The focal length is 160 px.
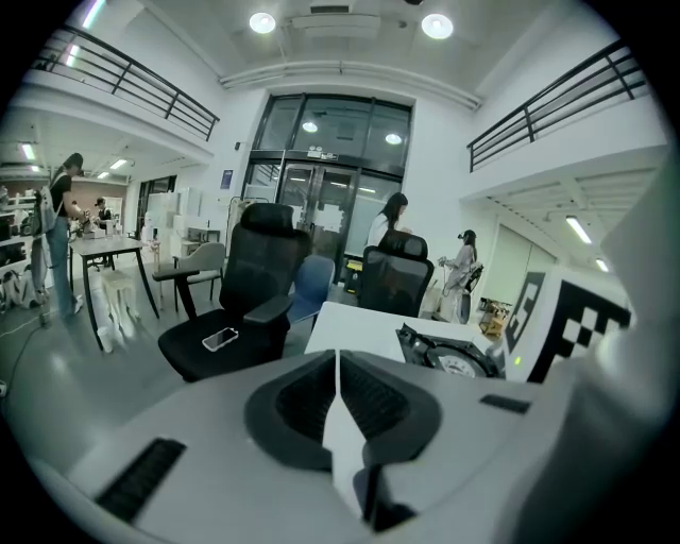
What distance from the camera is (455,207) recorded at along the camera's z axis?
2.67 meters

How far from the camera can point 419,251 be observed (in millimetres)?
1043

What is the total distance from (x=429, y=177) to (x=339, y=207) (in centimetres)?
192.3

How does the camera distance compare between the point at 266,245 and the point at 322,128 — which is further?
the point at 322,128

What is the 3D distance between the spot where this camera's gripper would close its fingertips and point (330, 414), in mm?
186

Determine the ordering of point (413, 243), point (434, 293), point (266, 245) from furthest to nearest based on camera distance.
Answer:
1. point (434, 293)
2. point (413, 243)
3. point (266, 245)

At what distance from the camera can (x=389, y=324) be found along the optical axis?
525mm

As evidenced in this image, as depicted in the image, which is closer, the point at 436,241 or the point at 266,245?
the point at 266,245

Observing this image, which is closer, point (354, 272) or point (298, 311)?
point (298, 311)

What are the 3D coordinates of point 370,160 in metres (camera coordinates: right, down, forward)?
(0.674, -2.283, 2.869)

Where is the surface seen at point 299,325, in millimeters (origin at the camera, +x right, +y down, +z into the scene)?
(-436, 611, 1751)

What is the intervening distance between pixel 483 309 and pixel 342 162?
4.60m

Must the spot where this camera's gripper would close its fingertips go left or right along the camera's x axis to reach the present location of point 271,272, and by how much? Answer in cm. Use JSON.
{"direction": "left", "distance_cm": 36.4}

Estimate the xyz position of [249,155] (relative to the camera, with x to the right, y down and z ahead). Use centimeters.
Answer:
(-202.7, -268.6, 293.5)

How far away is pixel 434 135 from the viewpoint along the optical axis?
2434mm

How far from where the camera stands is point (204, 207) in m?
3.01

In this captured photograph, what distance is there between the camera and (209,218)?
304.8 centimetres

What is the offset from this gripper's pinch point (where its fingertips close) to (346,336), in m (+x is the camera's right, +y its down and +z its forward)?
(0.018, 0.122, 0.308)

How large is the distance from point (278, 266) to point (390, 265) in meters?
0.72

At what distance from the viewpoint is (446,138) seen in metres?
2.41

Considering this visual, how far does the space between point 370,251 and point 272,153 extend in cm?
352.3

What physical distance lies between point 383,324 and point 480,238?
3.74 metres

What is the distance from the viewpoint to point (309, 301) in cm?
134.3

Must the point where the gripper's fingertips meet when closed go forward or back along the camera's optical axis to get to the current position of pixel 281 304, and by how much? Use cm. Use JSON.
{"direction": "forward", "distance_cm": 44.0}

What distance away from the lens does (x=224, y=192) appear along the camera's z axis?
2.92 meters

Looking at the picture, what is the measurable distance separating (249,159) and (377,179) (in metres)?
2.95

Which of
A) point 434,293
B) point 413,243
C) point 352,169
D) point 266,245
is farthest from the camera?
point 352,169
